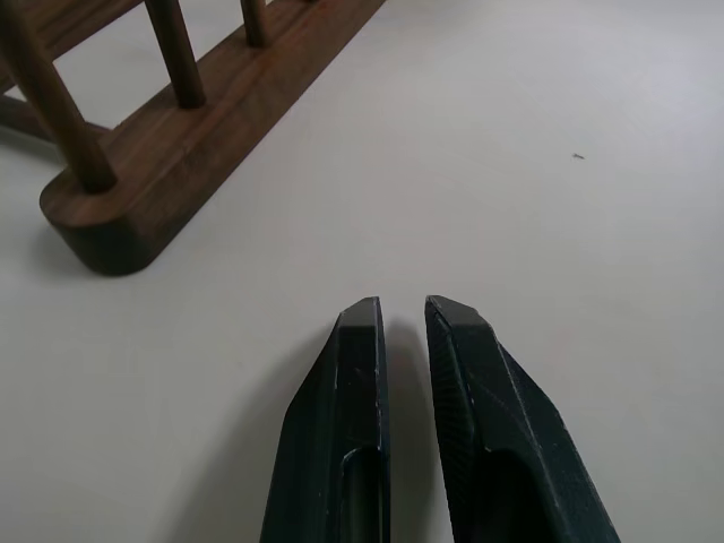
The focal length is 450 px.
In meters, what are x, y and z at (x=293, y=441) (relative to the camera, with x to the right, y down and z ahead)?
(-0.010, 0.024, 0.064)

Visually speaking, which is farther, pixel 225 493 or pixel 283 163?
pixel 283 163

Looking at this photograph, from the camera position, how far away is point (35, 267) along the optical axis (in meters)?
0.12

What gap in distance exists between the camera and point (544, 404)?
67 millimetres

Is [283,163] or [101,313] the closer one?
[101,313]

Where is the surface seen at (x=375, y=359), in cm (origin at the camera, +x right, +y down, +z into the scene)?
(0.2, 1.4, 7.3)

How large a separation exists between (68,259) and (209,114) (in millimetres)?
56

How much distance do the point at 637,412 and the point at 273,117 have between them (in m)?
0.14

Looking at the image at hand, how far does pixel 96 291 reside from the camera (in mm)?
116

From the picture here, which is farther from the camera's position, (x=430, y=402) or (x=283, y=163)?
(x=283, y=163)

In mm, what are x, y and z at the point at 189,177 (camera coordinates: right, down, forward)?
(-47, -26, 120)

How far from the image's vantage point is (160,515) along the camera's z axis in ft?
0.28

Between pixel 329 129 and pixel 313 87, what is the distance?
0.03 metres

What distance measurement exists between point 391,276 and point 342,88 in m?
0.09

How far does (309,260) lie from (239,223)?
1.00 inches

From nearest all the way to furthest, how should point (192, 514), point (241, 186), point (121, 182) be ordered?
point (192, 514), point (121, 182), point (241, 186)

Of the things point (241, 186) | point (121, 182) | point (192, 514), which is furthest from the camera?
point (241, 186)

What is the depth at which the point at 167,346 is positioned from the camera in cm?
10.7

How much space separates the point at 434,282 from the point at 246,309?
0.05 m

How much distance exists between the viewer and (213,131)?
0.12m

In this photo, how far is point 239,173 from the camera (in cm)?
14.3

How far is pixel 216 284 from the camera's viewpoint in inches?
4.64

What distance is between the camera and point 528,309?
0.12 m
